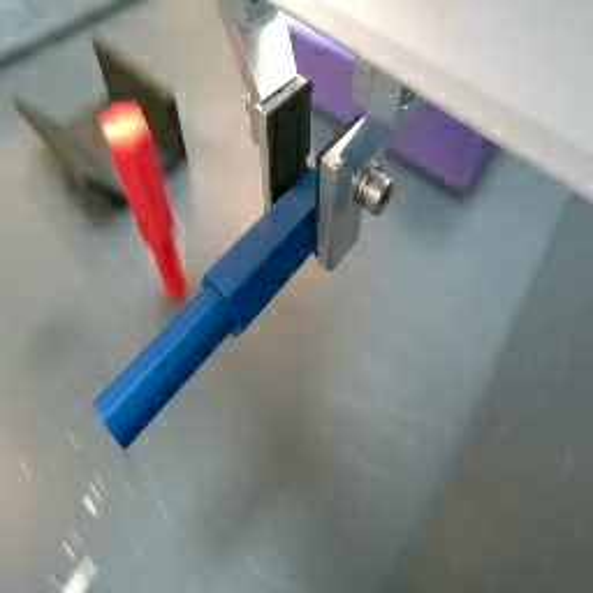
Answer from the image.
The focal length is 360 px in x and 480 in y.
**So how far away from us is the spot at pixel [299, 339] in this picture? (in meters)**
It's about 0.238 meters away.

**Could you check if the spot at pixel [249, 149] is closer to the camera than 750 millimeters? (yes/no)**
Yes.

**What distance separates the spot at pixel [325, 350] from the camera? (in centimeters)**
About 23.4 centimeters.

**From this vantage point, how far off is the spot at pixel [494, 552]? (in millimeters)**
It's roughly 148 millimeters from the lens.

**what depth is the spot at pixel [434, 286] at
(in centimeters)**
25.6 centimeters or so.

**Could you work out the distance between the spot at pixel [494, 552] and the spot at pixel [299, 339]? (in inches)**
The distance is about 5.2 inches.

